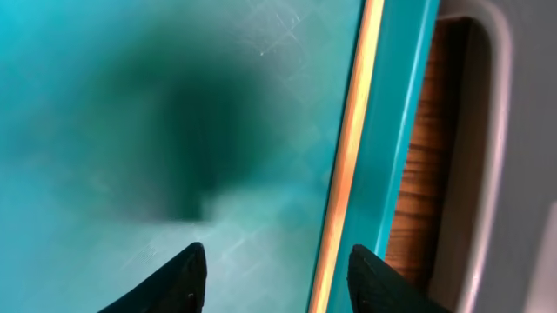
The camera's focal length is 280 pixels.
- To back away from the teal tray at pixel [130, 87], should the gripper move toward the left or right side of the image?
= right
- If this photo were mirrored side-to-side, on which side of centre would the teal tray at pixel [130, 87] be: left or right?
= right
